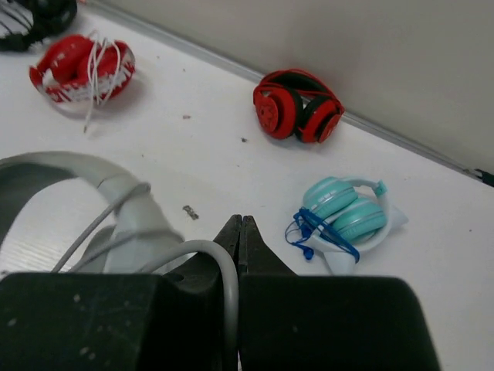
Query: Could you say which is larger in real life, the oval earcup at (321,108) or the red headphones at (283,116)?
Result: red headphones
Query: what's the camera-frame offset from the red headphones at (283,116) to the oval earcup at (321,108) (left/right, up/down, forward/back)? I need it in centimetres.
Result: right by 6.5, up by 1.5 and forward by 0.7
